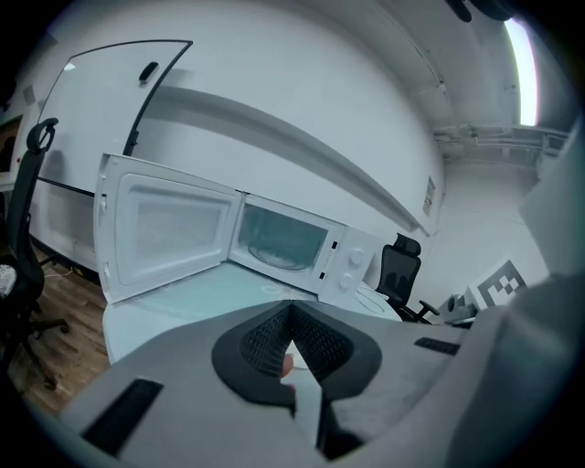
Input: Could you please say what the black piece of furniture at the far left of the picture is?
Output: An office chair
Input: Identify the one closer to the camera: the white microwave at pixel <283, 242> or the microwave door at pixel <164, 228>.
Output: The microwave door.
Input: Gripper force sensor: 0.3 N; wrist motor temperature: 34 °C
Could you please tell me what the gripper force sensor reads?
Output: 0.3 N
Input: The microwave door at pixel <164, 228> and the white microwave at pixel <283, 242>: distance? I need it in cm. No need to be exact.
Output: 50 centimeters.
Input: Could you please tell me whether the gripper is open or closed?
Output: The gripper looks closed, with its fingertips together.
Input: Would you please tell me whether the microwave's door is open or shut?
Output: Open
